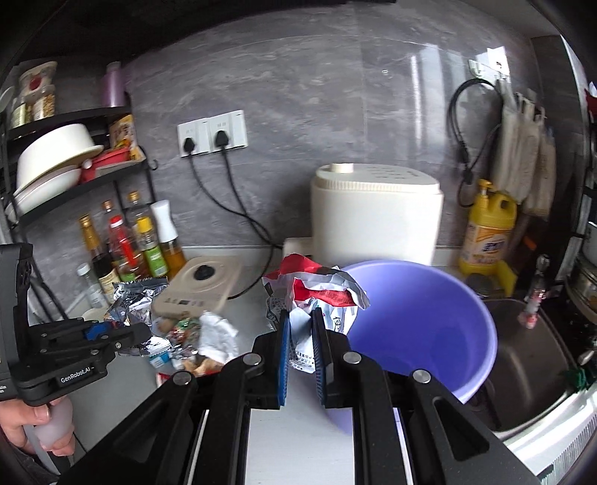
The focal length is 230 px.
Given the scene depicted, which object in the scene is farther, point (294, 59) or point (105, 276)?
point (105, 276)

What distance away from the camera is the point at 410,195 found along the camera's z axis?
0.258 m

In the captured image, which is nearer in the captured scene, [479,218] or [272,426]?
[272,426]

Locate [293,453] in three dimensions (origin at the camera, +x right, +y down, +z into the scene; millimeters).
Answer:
(-6, 245, 206)

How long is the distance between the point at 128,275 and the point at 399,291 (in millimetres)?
584

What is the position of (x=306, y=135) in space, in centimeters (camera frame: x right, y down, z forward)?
(1.8, -25.6, 44.0)

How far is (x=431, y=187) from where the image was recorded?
0.260 meters

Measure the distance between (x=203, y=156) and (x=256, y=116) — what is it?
0.523ft

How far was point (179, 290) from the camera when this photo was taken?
476mm

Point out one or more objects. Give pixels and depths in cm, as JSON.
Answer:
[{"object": "grey stone-look wall", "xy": [317, 112], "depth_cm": 41.2}]

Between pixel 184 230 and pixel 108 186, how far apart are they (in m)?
0.303

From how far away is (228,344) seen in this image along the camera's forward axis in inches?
13.19

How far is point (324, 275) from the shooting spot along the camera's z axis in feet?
0.441

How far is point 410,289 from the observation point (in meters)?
0.269

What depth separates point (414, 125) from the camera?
1.291ft

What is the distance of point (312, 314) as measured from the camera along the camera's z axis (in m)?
0.121

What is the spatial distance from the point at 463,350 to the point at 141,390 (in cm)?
47.3

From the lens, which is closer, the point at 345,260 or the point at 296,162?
the point at 345,260
